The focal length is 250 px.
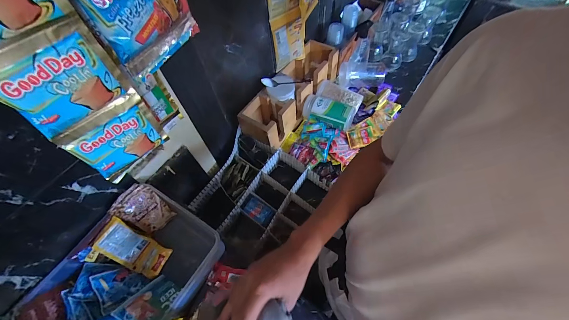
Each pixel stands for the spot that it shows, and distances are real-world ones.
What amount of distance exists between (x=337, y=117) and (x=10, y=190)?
2.582ft

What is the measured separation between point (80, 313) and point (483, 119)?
685 mm

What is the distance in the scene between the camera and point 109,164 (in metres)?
0.285

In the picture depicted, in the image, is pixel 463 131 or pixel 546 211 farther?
pixel 463 131

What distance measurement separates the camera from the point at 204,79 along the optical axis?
63.9cm

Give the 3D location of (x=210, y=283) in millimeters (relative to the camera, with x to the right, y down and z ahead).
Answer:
(-148, 248, 498)

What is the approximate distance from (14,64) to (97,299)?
474mm

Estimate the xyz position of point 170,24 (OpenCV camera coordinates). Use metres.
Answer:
(-0.135, -0.160, 0.293)

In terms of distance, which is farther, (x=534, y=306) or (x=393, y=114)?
(x=393, y=114)

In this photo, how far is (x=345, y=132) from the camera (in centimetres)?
87.6

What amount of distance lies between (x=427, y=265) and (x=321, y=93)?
76.3 cm

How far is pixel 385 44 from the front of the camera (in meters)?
1.144

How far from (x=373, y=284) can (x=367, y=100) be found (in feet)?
2.537

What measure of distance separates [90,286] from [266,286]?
0.400 m

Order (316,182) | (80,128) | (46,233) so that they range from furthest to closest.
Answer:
(316,182)
(46,233)
(80,128)

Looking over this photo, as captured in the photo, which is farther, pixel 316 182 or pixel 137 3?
pixel 316 182

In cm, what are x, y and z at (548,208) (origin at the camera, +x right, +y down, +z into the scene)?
(17.4, 3.2, 16.3)

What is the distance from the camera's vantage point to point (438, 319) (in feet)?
0.771

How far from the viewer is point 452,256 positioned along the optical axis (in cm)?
21.9

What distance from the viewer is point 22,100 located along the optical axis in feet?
0.645

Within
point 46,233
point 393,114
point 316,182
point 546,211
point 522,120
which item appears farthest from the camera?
point 393,114

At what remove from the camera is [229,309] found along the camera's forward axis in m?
0.367

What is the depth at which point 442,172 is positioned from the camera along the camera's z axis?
0.766 feet
